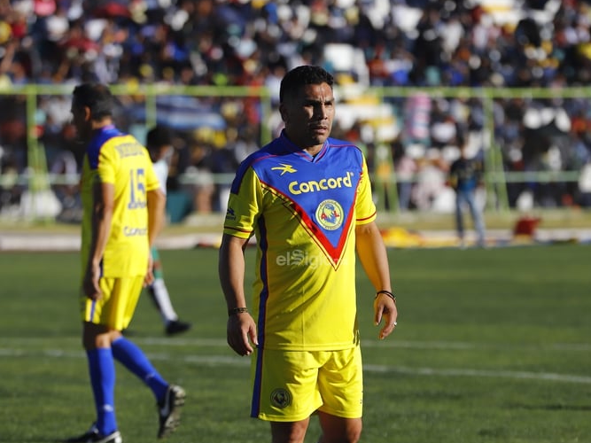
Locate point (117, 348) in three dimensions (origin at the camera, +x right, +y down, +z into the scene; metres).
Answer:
(-1.11, 0.79, 17.98)

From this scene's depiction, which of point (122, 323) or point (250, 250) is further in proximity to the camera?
point (250, 250)

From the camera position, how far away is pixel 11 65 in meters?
68.3

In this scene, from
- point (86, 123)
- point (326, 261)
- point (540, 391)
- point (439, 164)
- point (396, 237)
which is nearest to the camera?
point (326, 261)

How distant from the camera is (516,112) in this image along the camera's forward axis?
7423 centimetres

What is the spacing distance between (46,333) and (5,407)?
9.93 meters

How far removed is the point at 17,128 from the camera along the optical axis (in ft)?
214

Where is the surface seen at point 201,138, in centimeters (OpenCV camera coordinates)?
(-220, -194, 6786)

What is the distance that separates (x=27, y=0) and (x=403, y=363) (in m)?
47.3

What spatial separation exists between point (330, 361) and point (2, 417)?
7.92m

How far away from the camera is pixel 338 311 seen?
38.5ft

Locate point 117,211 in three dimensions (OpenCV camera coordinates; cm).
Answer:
(-111, -6, 1802)

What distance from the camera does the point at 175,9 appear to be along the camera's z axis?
246ft

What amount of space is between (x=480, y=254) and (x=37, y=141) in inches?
548

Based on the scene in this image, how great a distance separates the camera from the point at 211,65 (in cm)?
7242

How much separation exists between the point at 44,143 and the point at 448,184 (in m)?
11.0

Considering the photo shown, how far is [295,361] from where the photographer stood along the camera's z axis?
11.5 metres

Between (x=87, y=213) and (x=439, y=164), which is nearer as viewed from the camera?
(x=87, y=213)

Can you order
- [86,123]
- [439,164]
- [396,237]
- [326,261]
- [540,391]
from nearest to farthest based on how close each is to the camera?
[326,261]
[86,123]
[540,391]
[396,237]
[439,164]

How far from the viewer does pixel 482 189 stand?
72.3 metres

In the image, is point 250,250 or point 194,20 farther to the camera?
point 194,20

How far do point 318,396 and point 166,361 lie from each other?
45.8ft

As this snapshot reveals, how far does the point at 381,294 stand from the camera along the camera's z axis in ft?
39.5
